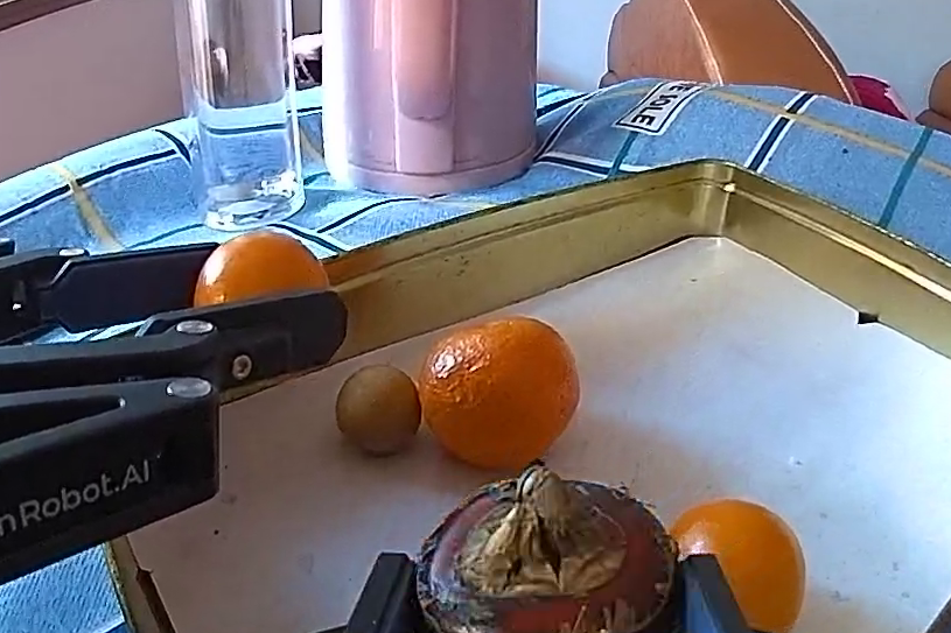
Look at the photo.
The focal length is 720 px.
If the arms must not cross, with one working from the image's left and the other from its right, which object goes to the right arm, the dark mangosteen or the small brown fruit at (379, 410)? the dark mangosteen
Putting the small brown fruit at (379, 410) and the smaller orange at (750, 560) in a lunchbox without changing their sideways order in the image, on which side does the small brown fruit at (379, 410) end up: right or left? left
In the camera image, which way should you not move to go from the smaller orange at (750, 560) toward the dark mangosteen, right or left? right
